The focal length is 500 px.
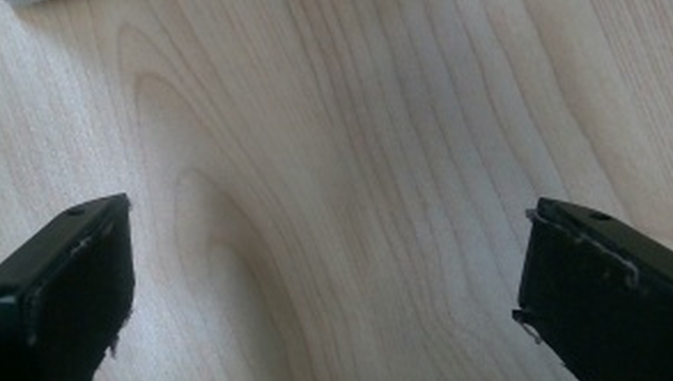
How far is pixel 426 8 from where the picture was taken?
15.4 centimetres

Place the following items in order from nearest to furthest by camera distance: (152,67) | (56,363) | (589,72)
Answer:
1. (56,363)
2. (152,67)
3. (589,72)

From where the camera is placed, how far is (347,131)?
5.87 inches

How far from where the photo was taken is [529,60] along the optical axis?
0.159 meters

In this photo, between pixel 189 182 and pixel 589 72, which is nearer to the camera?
pixel 189 182

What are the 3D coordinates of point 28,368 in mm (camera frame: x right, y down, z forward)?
(-40, 23, 60)

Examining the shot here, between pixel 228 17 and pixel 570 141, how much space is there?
109mm

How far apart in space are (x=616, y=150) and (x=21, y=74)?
0.178m

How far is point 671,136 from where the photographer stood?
0.544ft

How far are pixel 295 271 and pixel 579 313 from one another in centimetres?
7.9

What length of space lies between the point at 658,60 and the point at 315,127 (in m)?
0.108

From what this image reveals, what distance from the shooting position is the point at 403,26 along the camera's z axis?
15.2 cm

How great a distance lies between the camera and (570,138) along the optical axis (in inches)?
6.32

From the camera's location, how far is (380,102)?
0.495 feet

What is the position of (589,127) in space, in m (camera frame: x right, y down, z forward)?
(0.076, -0.019, 0.162)

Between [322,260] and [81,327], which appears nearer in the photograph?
[81,327]

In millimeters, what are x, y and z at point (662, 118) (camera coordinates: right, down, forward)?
(99, -22, 166)

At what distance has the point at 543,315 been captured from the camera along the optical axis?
0.096 meters

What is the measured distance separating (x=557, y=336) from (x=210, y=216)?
0.092 metres

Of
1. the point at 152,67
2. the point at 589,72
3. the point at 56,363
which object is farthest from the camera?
the point at 589,72

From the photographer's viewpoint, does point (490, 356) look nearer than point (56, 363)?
No

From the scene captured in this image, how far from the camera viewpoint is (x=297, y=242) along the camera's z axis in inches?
5.75

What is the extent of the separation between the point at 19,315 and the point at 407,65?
0.407ft
